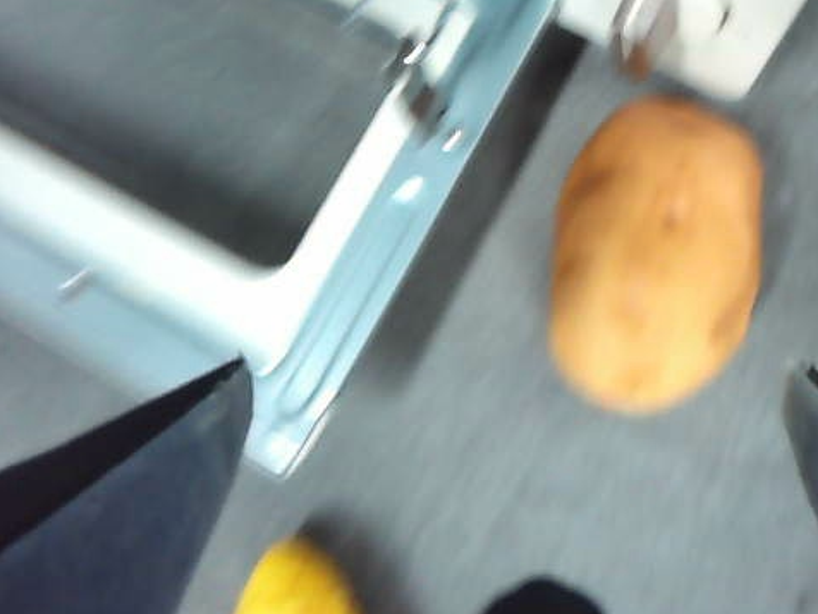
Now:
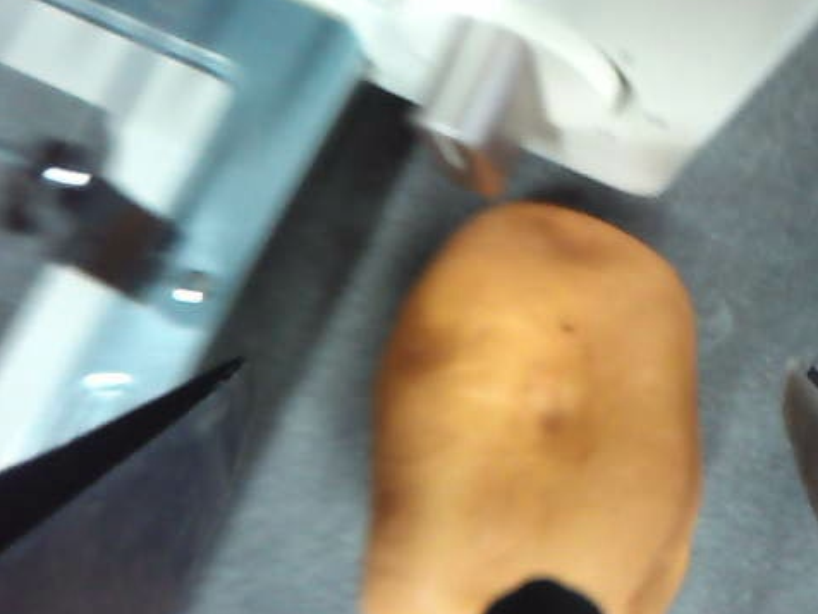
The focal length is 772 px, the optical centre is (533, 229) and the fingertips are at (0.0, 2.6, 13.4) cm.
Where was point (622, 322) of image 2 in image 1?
[716, 167]
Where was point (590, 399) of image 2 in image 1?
[693, 209]
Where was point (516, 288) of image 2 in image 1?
[650, 143]
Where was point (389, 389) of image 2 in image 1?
[570, 202]
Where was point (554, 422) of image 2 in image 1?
[670, 221]
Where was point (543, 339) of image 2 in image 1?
[667, 173]
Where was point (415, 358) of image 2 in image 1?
[587, 181]
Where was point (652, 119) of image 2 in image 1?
[742, 36]
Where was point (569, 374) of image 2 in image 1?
[682, 193]
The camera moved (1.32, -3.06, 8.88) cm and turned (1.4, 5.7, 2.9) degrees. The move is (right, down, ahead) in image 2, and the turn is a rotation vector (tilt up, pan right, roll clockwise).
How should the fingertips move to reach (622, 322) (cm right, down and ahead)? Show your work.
In image 1: (716, 167)
Lens distortion: small
Without the rotation = (716, 167) rotated by (-1.4, -5.7, -2.9) degrees = (633, 180)
Disparity in y = 180 - 322 = -142 px
Pixels from centre = 180 - 229 = -49 px
Depth = (focal length * move down - pixels from centre * move ahead) / disparity = (772 * (-3.06) - (-49) * 8.88) / (-142) = (-2362.32 - (-435.12)) / (-142) = -1927.2 / (-142) = 13.6 cm
Right of the camera = (x - centre x) * depth / focal length = (622 - 533) * 13.6 / 772 = 1.6 cm
Down from the camera = (y - centre y) * depth / focal length = (322 - 229) * 13.6 / 772 = 1.6 cm
Offset = (right, down, depth) - fingertips = (1.6, 1.6, 13.6) - (0.0, 2.6, 13.4) = (1.6, -1.0, 0.2) cm
Is that point where the fingertips would close? yes
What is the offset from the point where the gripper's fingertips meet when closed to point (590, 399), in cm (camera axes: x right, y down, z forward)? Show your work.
In image 1: (693, 209)
Lens distortion: small
Without the rotation = (693, 209) rotated by (-1.4, -5.7, -2.9) degrees = (614, 222)
Disparity in y = 222 - 399 = -177 px
Pixels from centre = 222 - 229 = -7 px
Depth = (focal length * move down - pixels from centre * move ahead) / disparity = (772 * (-3.06) - (-7) * 8.88) / (-177) = (-2362.32 - (-62.16)) / (-177) = -2300.16 / (-177) = 13.0 cm
Right of the camera = (x - centre x) * depth / focal length = (590 - 533) * 13.0 / 772 = 1.0 cm
Down from the camera = (y - centre y) * depth / focal length = (399 - 229) * 13.0 / 772 = 2.9 cm
Offset = (right, down, depth) - fingertips = (1.0, 2.9, 13.0) - (0.0, 2.6, 13.4) = (1.0, 0.3, -0.4) cm
Is that point where the fingertips would close? yes
